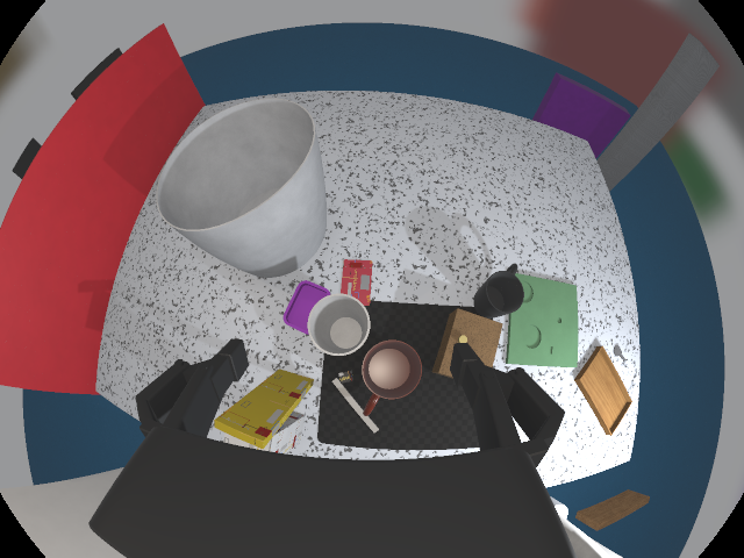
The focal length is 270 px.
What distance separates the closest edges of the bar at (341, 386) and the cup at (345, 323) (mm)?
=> 48
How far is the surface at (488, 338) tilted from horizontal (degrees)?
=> 0
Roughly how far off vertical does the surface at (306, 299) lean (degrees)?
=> 90
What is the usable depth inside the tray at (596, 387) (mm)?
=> 17
